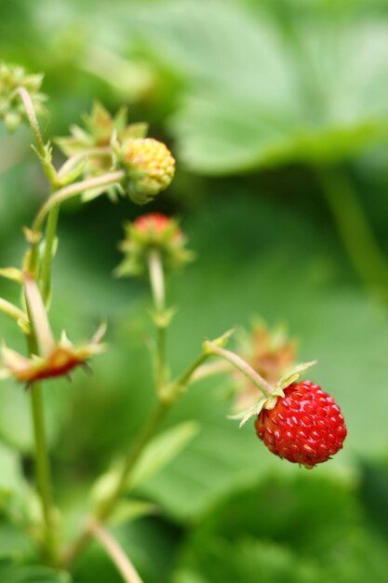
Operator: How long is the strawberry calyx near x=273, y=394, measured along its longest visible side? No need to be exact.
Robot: 13 millimeters
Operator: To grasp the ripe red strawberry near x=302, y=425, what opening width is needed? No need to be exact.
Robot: 11 millimeters
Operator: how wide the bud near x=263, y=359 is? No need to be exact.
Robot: 9 millimeters
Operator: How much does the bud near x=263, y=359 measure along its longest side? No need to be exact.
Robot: 15 millimeters
